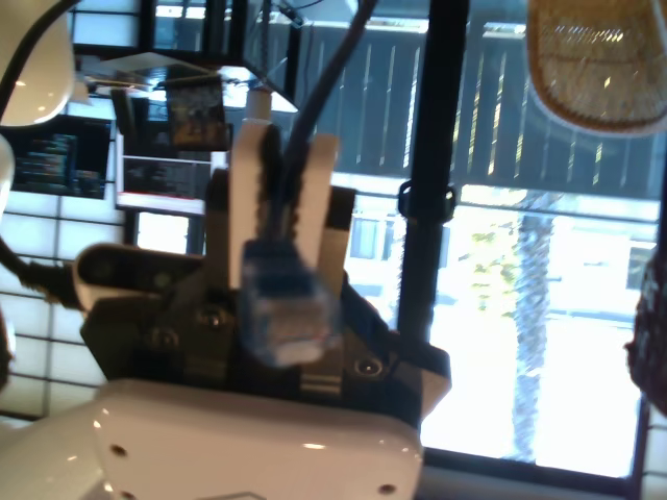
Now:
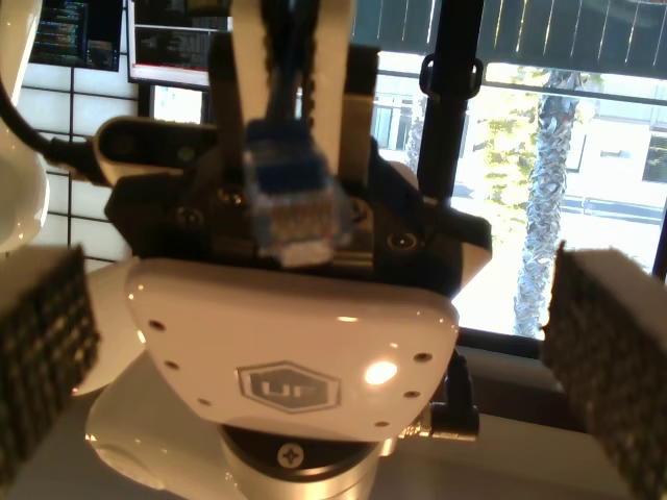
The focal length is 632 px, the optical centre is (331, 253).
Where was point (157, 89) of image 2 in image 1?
[142, 215]
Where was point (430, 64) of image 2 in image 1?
[407, 190]
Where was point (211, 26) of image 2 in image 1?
[195, 158]
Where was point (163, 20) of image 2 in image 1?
[150, 152]
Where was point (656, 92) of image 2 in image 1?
[628, 210]
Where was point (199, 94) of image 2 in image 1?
[185, 221]
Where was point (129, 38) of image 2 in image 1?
[117, 168]
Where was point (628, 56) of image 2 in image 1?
[598, 178]
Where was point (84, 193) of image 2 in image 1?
[65, 317]
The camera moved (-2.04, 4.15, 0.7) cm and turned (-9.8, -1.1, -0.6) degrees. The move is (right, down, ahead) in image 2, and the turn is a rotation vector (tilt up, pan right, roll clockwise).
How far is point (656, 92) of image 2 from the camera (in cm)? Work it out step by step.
In image 1: (628, 210)
Lens distortion: small
Corrected for the turn = (628, 210) rotated by (9.8, 1.1, 0.6) degrees = (652, 101)
Disparity in y = 101 - 92 = 9 px, too small to triangulate
Depth: about 289.8 cm
